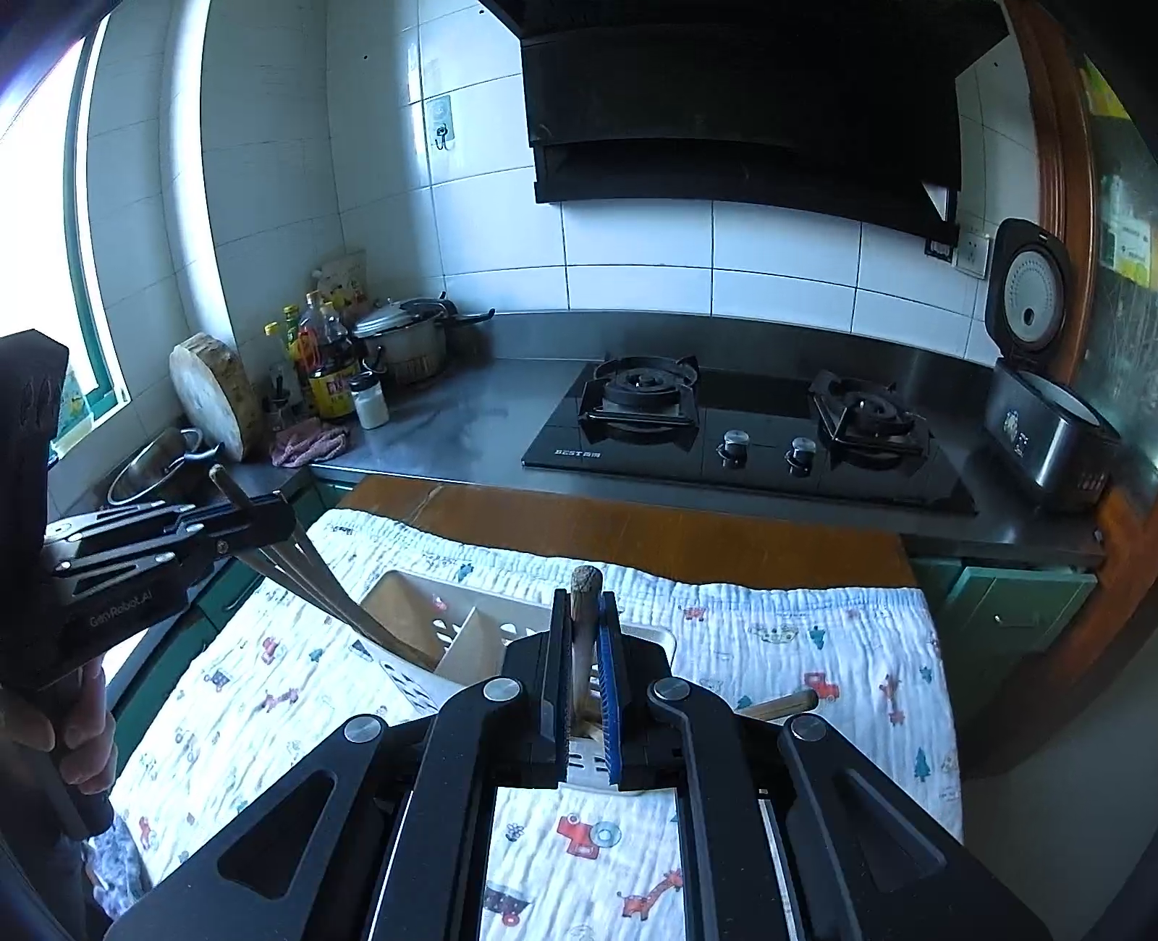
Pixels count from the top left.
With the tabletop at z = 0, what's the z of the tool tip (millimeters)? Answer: 244mm
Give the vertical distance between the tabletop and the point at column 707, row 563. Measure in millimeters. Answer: 0mm
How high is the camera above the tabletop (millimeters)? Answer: 348mm
